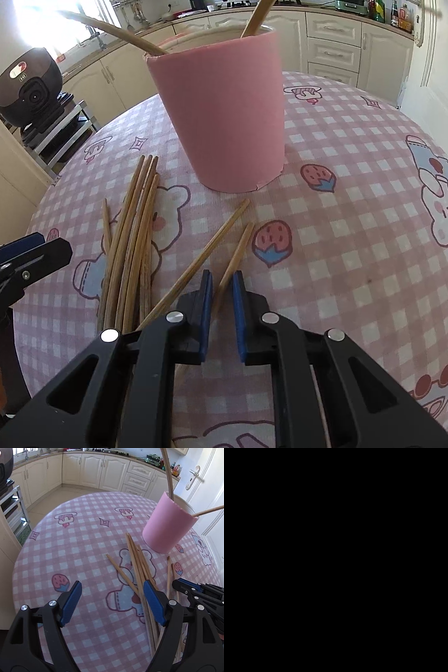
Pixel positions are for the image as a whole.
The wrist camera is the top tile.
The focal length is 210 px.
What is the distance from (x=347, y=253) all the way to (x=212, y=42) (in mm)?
170

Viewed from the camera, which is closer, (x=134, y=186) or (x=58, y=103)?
(x=134, y=186)

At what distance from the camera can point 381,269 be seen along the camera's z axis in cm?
10.7

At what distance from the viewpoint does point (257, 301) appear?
9.2 cm

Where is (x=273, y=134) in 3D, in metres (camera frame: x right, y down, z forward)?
(0.031, -0.057, 0.125)

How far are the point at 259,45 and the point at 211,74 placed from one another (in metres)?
0.028

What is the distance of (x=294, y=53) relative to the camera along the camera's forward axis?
1172 mm

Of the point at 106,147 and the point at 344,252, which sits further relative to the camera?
the point at 106,147

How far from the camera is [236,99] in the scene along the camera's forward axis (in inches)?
3.67

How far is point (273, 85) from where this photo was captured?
95 mm

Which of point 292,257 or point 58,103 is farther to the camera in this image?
point 58,103

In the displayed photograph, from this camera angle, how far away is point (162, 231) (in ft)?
0.508

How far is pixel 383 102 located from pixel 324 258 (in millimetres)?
249

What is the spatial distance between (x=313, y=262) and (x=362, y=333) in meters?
0.056

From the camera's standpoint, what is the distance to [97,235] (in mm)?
168

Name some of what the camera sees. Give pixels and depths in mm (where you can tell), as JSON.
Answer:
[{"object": "dark appliance", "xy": [30, 93]}, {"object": "pink cup", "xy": [223, 114], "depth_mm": 101}]

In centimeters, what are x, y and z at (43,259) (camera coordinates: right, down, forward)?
(-10.4, 2.0, 8.9)

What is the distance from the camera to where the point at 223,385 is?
3.74 inches
